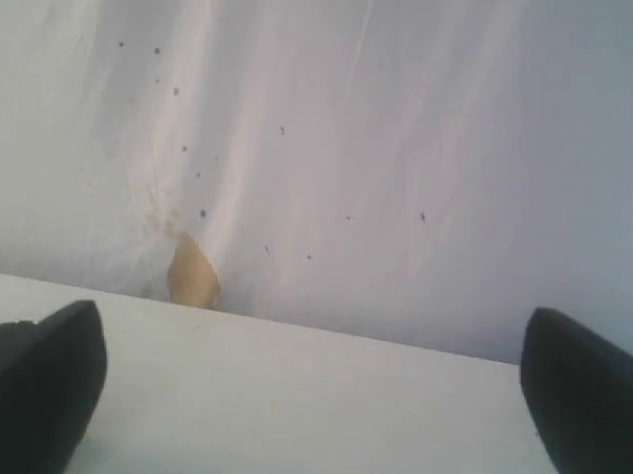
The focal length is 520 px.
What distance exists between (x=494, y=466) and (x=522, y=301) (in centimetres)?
20.3

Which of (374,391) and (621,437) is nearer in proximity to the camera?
(621,437)

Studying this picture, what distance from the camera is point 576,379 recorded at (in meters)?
0.101

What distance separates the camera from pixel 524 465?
1.592 ft

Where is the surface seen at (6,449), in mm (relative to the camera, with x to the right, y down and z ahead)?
(-51, 35, 86)

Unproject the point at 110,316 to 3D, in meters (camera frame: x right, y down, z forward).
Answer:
(-0.276, 0.106, 0.697)

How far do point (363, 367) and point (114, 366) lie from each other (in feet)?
0.965

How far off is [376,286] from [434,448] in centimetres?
22.4

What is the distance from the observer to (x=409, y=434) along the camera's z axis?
0.532 m

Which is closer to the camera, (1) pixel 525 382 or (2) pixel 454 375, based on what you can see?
(1) pixel 525 382

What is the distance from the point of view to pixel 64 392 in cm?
10.3

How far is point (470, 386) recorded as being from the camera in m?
0.596

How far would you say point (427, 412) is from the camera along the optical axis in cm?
56.2

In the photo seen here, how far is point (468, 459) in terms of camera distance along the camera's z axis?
496 mm

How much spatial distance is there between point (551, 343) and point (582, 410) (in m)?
0.014

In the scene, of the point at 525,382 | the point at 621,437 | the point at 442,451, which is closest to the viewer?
the point at 621,437

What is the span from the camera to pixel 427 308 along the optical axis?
66.8cm

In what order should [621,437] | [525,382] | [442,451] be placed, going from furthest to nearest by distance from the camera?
[442,451] > [525,382] > [621,437]

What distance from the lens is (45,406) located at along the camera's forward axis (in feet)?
0.318

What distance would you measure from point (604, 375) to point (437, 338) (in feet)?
1.980

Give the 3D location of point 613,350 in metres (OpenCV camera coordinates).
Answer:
(0.055, 0.021, 0.098)

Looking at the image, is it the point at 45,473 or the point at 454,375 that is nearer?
the point at 45,473

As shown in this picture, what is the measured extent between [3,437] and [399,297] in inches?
24.26
